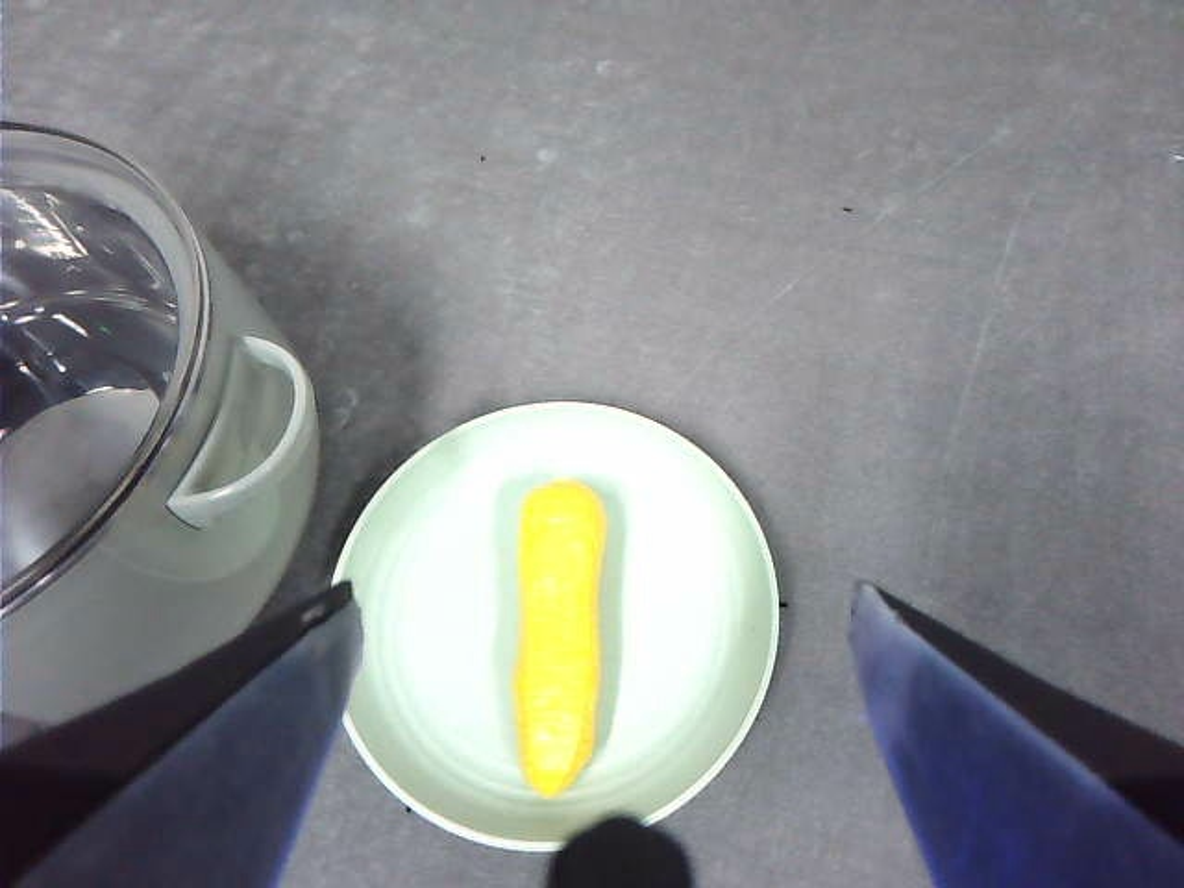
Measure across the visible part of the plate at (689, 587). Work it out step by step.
True size ~ 19.2 cm
Edges: (545, 404), (572, 832)
Size in pixels = sqrt((572 - 545)**2 + (832 - 404)**2) = 429 px
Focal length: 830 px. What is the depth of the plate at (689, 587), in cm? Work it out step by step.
Depth = focal length * true size / size in pixels = 830 * 19.2 / 429 = 37.1 cm
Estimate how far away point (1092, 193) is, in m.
0.486
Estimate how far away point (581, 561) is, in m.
0.361
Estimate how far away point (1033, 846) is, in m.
0.088
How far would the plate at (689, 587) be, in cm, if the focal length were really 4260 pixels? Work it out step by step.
Depth = focal length * true size / size in pixels = 4260 * 19.2 / 429 = 190.7 cm
